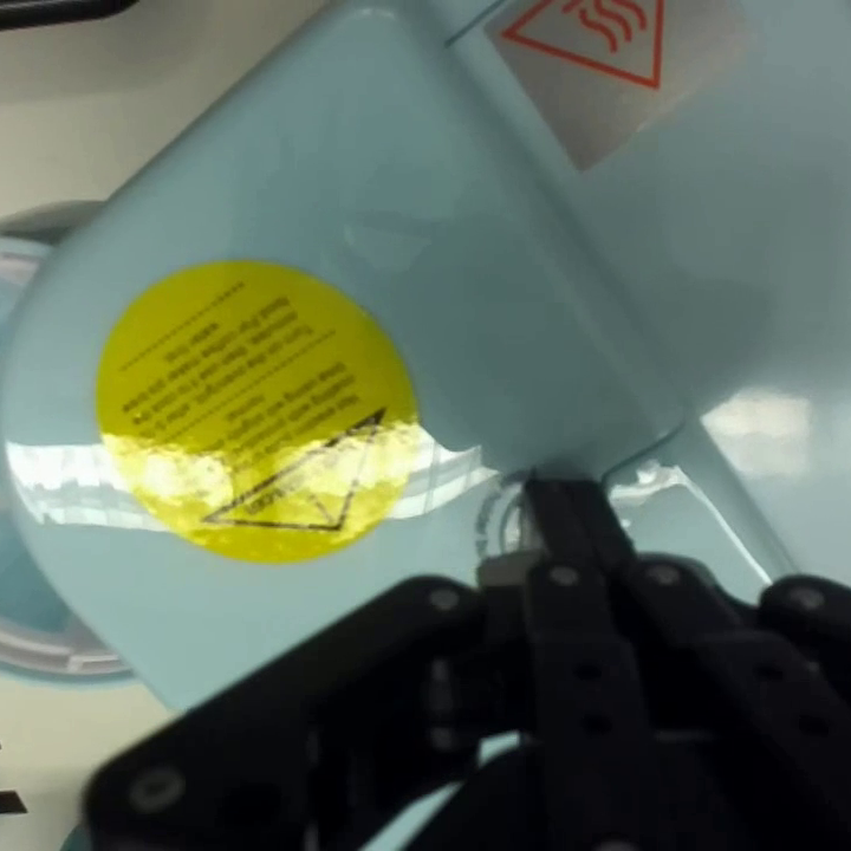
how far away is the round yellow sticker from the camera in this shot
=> 175 mm
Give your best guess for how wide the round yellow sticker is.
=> 66 mm
